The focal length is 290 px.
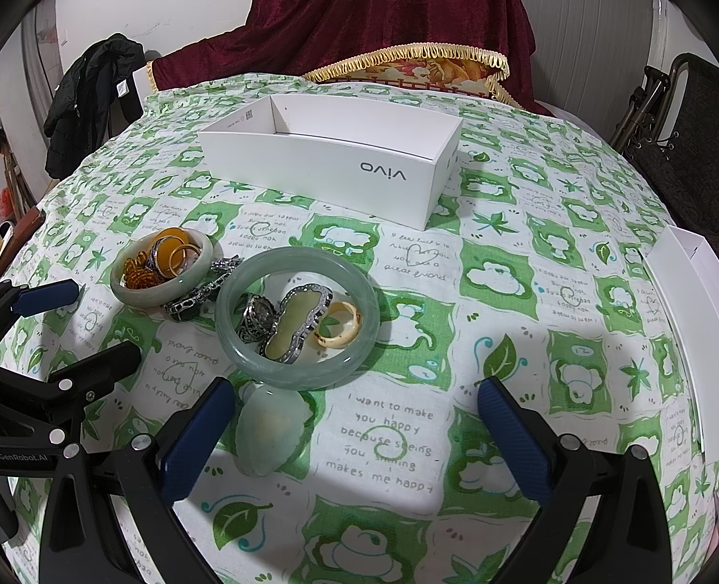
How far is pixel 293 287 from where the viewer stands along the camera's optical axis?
0.462 ft

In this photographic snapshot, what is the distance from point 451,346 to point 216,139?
8.26 inches

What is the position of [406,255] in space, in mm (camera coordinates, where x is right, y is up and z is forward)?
(25, 20, 154)

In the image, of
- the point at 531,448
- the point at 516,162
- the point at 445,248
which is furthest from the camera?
the point at 516,162

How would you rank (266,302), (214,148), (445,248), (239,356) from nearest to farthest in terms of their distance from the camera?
(239,356)
(266,302)
(445,248)
(214,148)

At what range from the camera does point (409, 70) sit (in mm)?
378

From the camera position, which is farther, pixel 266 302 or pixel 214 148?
pixel 214 148

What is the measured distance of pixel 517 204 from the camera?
184 millimetres

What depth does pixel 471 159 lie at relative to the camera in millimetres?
223

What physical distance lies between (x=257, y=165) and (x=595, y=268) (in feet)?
0.80

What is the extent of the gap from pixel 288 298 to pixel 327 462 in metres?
0.07

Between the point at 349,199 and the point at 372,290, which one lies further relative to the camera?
the point at 349,199

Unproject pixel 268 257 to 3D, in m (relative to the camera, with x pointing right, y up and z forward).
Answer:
(-0.043, 0.017, 0.134)

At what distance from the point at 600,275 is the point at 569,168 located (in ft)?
0.56

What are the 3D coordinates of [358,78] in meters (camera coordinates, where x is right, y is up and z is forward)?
(-0.001, 0.376, 0.410)

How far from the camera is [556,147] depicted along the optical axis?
279 mm

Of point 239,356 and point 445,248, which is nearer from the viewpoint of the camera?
point 239,356

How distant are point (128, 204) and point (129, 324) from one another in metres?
0.15

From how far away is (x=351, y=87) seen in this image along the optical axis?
1.191ft

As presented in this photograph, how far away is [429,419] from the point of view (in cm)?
10.1

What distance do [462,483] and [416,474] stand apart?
18 millimetres

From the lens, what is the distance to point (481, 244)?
0.16 m

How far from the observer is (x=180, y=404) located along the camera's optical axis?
101 mm
